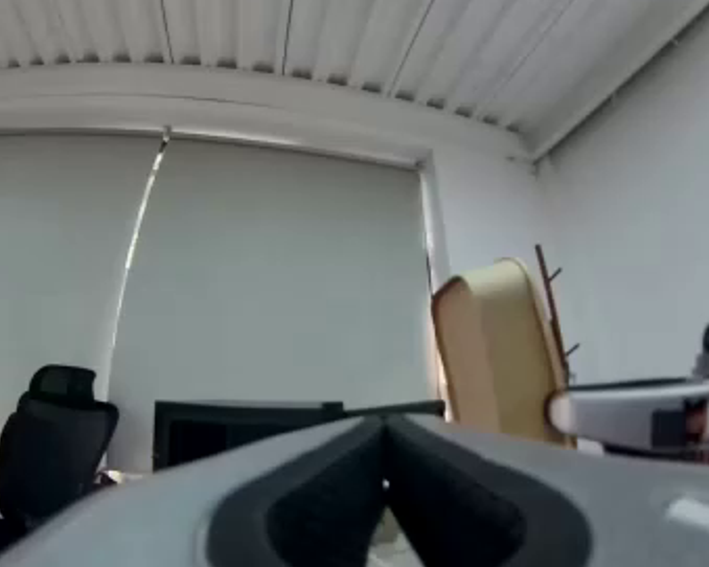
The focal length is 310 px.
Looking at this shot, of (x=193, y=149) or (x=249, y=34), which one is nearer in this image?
(x=249, y=34)

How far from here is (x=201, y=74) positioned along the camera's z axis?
1634 mm

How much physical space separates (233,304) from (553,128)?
98.19 inches

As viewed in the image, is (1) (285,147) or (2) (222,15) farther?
(1) (285,147)

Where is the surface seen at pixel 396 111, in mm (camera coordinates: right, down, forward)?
(275, -1150, 1925)

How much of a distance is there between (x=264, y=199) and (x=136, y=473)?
159.4 centimetres

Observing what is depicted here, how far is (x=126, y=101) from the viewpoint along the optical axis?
60.99 inches

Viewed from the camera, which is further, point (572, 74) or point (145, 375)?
point (572, 74)

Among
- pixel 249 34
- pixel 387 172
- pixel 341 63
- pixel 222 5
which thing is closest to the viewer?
pixel 222 5

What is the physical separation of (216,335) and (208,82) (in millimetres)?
1524

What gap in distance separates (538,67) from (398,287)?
174.7cm

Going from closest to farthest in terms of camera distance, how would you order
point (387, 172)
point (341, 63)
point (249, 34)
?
point (249, 34) < point (341, 63) < point (387, 172)

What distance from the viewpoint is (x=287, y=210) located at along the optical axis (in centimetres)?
182.3

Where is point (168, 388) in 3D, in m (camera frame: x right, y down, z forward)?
(-0.901, 0.514, 1.387)

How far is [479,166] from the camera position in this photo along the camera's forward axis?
6.814ft

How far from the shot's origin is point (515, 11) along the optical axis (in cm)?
127.8

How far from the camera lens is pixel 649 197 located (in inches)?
55.30

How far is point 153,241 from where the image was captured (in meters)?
1.563

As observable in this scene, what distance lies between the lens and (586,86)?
1629 mm

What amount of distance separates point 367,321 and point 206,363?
0.865 meters

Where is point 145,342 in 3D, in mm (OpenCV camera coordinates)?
(-1040, 301, 1414)

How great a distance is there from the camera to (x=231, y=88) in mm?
1687

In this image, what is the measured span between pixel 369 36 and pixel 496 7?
747mm
